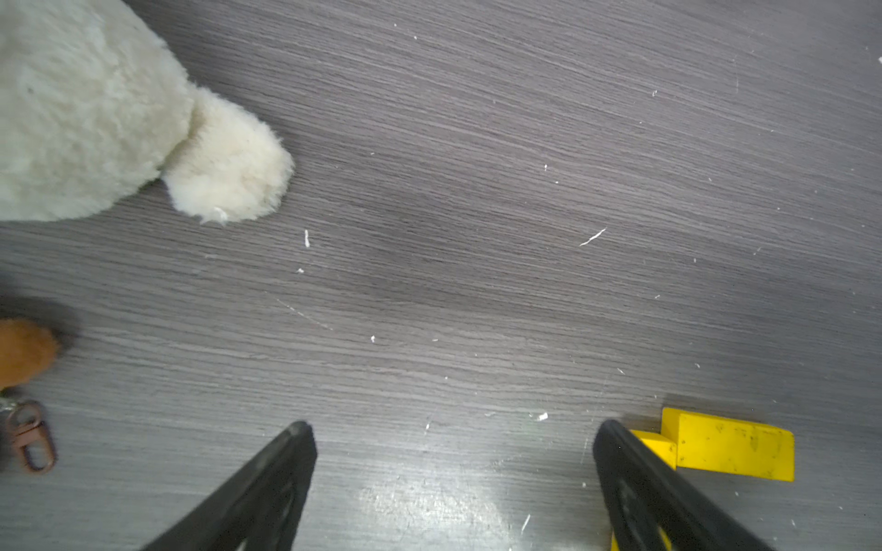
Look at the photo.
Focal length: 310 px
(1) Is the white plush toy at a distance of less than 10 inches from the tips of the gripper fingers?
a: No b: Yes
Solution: b
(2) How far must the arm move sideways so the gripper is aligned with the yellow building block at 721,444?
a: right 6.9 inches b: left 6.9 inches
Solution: a
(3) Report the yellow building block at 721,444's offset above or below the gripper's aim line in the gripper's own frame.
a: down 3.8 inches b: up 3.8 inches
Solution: a
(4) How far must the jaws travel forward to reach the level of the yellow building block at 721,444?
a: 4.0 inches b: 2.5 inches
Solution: b
